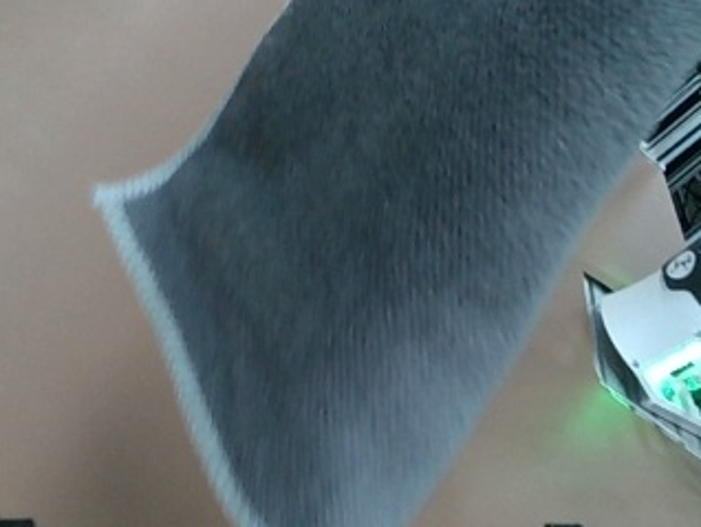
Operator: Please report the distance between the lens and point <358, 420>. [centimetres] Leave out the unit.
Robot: 22.8
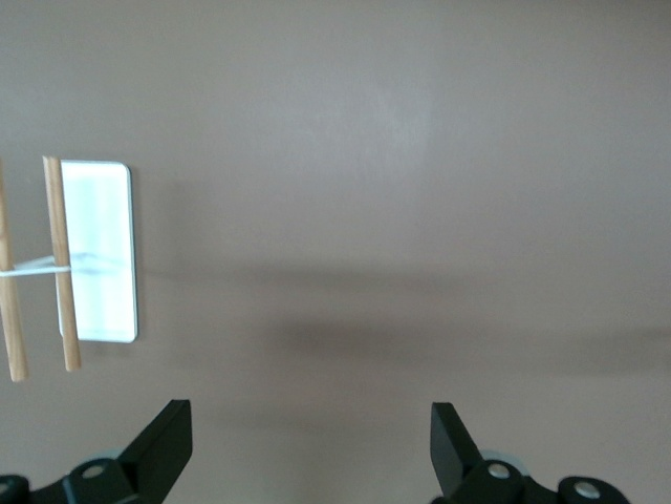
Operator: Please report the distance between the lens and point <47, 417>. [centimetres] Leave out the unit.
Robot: 59.2
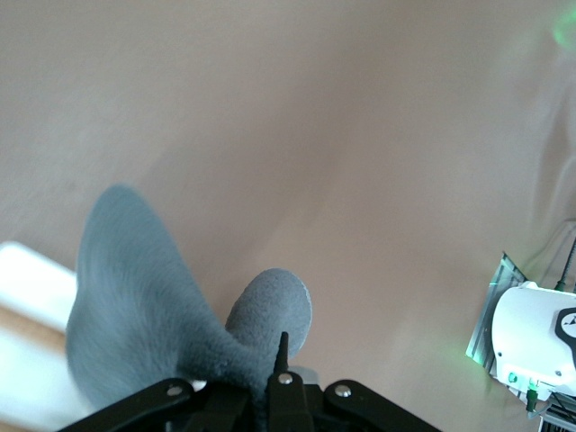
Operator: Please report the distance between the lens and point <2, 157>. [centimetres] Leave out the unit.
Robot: 27.0
